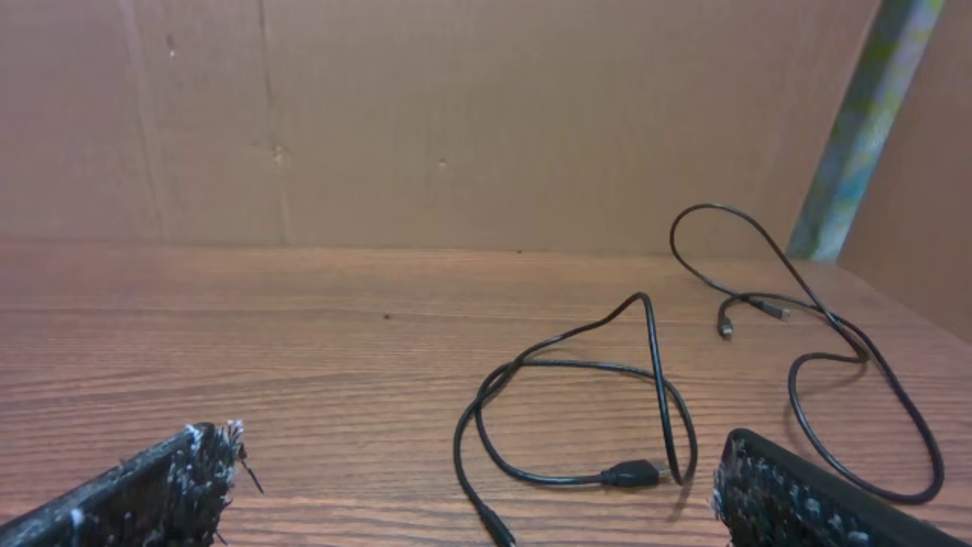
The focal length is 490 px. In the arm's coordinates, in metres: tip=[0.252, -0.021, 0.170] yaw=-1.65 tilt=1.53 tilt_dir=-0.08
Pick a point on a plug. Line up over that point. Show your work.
Plug: at (635, 473)
Going straight down, the gripper lands: below the picture
Error right in the picture ≈ 0.106 m
Error up in the picture ≈ 0.153 m
Picture right, in the arm's axes = (cos(yaw), sin(yaw)) = (cos(-1.65), sin(-1.65)) = (-0.079, -0.997)
Picture up, in the arm's axes = (-sin(yaw), cos(yaw)) = (0.997, -0.079)
Move = error right × picture right + error up × picture up = 0.106 × (-0.079, -0.997) + 0.153 × (0.997, -0.079) = (0.144, -0.118) m
Target = tip + move = (0.252, -0.021) + (0.144, -0.118) = (0.396, -0.139) m
Distance to move = √(0.144² + (-0.118)²) = 0.186 m
Lined up before the move (within 0.02 m)? 0.186 ≥ 0.02, so no
